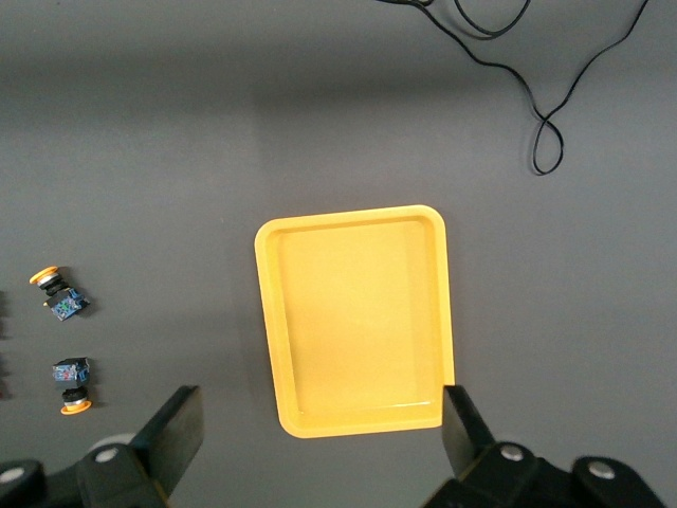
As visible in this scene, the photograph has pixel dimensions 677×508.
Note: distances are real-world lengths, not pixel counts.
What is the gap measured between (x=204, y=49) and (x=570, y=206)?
21.97 inches

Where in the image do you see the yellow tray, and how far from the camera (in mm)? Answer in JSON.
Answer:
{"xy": [353, 318], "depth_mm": 612}

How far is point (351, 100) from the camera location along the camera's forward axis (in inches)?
22.22

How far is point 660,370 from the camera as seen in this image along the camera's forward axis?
615 millimetres

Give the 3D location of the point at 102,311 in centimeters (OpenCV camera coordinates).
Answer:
(-36.9, 8.6, 62.6)

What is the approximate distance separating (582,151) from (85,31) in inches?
27.92

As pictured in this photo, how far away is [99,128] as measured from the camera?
1.904 feet

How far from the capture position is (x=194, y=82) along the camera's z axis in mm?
566

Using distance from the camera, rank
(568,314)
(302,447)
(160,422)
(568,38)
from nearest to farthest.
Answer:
1. (160,422)
2. (568,38)
3. (568,314)
4. (302,447)

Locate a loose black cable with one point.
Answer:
(528,85)

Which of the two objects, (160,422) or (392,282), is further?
(392,282)

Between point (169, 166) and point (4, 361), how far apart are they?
1.363 ft

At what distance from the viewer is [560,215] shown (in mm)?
582

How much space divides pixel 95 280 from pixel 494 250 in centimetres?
59.8

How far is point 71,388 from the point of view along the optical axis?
629 mm

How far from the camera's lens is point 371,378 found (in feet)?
2.06

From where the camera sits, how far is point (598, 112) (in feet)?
1.83

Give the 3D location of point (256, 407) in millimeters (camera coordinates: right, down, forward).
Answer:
(-134, 240, 643)

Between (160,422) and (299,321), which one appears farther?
(299,321)
